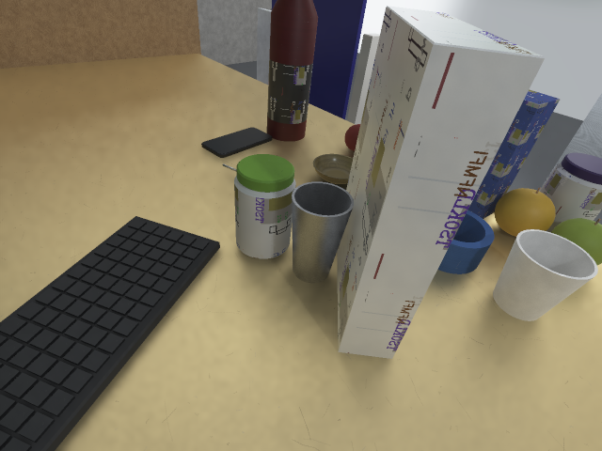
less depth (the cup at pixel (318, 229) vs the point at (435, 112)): the point at (435, 112)
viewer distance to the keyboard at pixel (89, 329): 32 cm
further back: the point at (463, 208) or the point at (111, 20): the point at (111, 20)
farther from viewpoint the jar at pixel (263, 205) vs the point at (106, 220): the point at (106, 220)
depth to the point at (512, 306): 40 cm
